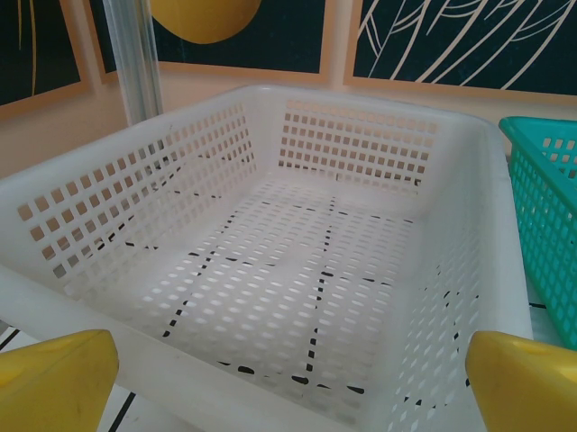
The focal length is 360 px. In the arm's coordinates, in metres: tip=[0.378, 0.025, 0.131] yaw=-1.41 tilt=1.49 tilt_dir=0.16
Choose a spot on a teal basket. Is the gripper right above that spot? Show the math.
Teal basket: pixel (544, 157)
Where the gripper would land: (287, 408)
Error right in the image ≈ 0.196 m
Error up in the image ≈ 0.195 m
Image right, in the arm's axes = (cos(yaw), sin(yaw)) = (cos(-1.41), sin(-1.41)) = (0.160, -0.987)
Image up, in the arm's axes = (-sin(yaw), cos(yaw)) = (0.987, 0.160)
Move = error right × image right + error up × image up = 0.196 × (0.160, -0.987) + 0.195 × (0.987, 0.160) = (0.224, -0.162) m
Target = tip + move = (0.378, 0.025) + (0.224, -0.162) = (0.602, -0.137) m
Length of the move = √(0.224² + (-0.162)²) = 0.276 m
Lined up (within 0.02 m)? 0.276 ≥ 0.02, so no
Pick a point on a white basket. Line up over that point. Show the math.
White basket: pixel (315, 243)
Where the gripper would land: (287, 408)
Error right in the image ≈ 0.029 m
Error up in the image ≈ 0.203 m
Image right, in the arm's axes = (cos(yaw), sin(yaw)) = (cos(-1.41), sin(-1.41)) = (0.160, -0.987)
Image up, in the arm's axes = (-sin(yaw), cos(yaw)) = (0.987, 0.160)
Move = error right × image right + error up × image up = 0.029 × (0.160, -0.987) + 0.203 × (0.987, 0.160) = (0.205, 0.004) m
Target = tip + move = (0.378, 0.025) + (0.205, 0.004) = (0.583, 0.029) m
Length of the move = √(0.205² + 0.004²) = 0.205 m
Already lined up (within 0.02 m)? 0.205 ≥ 0.02, so no
